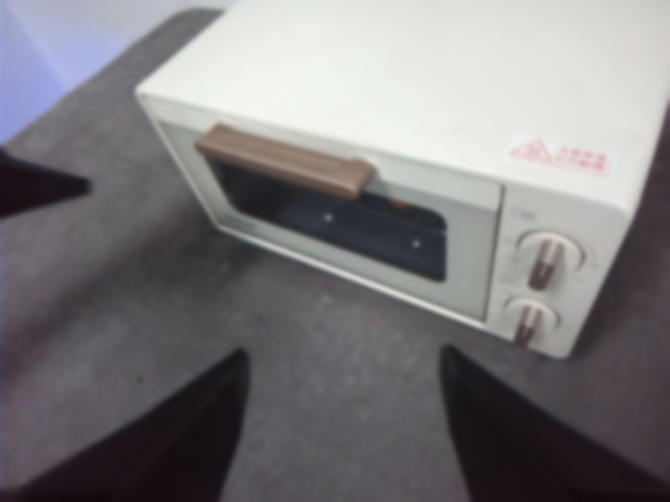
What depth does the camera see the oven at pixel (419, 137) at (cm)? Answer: 28.5
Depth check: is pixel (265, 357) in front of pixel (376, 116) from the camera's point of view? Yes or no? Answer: no
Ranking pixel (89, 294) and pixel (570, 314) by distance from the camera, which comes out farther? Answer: pixel (89, 294)
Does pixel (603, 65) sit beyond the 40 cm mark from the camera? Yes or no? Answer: no
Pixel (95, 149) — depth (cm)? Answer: 67.2
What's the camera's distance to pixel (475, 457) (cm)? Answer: 9.7
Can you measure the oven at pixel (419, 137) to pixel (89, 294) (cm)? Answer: 41.0
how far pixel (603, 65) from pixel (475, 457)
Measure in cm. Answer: 29.3
